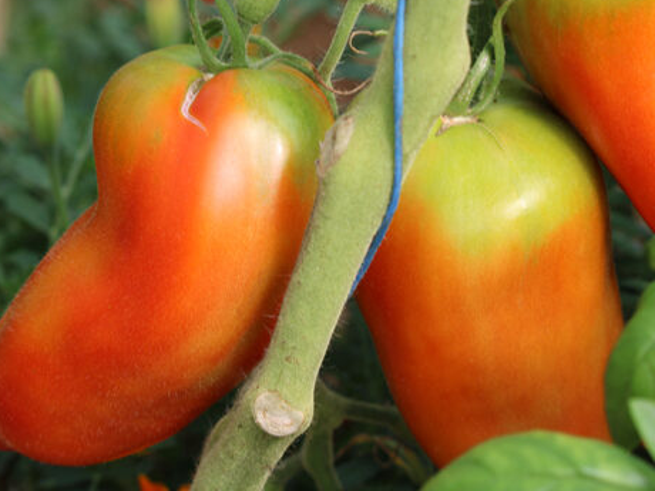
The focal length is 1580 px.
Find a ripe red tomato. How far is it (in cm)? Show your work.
Pixel: (157, 264)
Edge pixels: (37, 457), (279, 67)
Apparent span = sqrt((279 - 37)^2 + (457 - 67)^2) = 459 px
Physical span: about 10.7 cm
Depth = focal length * physical span / apparent span = 1580 * 10.7 / 459 = 36.8 cm
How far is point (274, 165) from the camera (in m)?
0.358
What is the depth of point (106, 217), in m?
0.376
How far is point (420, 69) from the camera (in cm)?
34.3
